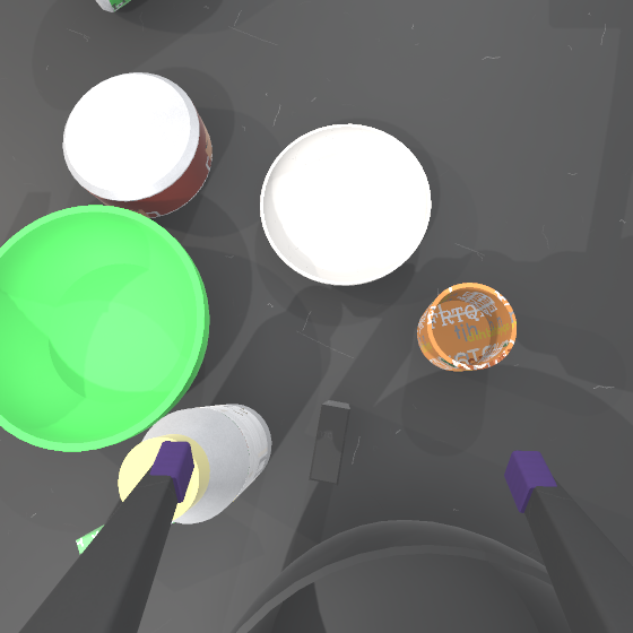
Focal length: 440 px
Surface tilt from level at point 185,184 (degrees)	90 deg
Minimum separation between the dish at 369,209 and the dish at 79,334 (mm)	45 millimeters
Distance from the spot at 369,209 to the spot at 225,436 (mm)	166 millimeters
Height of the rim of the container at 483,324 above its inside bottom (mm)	32 millimeters
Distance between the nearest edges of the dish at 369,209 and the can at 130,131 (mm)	42 millimeters
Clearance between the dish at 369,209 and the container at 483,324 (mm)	28 millimeters
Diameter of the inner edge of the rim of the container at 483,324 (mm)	41 millimeters
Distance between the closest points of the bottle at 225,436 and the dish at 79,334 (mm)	10 millimeters
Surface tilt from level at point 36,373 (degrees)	44 deg
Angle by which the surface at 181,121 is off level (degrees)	0 deg
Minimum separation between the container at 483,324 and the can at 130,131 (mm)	163 millimeters
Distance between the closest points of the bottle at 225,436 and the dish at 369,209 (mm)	84 millimeters
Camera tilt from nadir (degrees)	10 deg
